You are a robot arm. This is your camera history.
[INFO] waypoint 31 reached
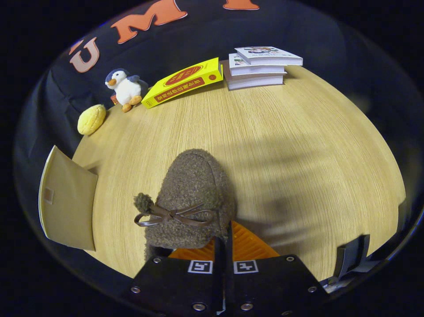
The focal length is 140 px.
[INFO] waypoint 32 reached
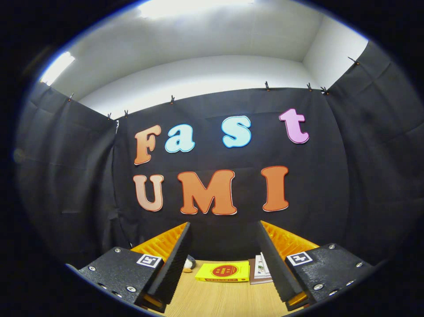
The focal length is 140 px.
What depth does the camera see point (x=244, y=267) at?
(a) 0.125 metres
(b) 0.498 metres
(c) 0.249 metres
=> (b)
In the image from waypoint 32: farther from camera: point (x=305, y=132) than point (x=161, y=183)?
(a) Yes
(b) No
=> (b)
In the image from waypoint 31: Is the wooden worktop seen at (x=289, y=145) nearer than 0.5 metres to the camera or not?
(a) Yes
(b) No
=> (a)
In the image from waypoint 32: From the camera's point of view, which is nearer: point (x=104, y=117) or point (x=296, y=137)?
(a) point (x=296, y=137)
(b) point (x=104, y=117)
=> (a)
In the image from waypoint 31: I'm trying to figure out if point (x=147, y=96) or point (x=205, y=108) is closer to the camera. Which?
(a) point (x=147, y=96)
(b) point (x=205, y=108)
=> (b)
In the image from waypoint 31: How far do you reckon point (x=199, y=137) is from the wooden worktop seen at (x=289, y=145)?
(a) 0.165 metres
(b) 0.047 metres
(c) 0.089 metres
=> (a)
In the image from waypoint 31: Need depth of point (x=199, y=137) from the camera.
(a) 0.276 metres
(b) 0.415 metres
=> (a)
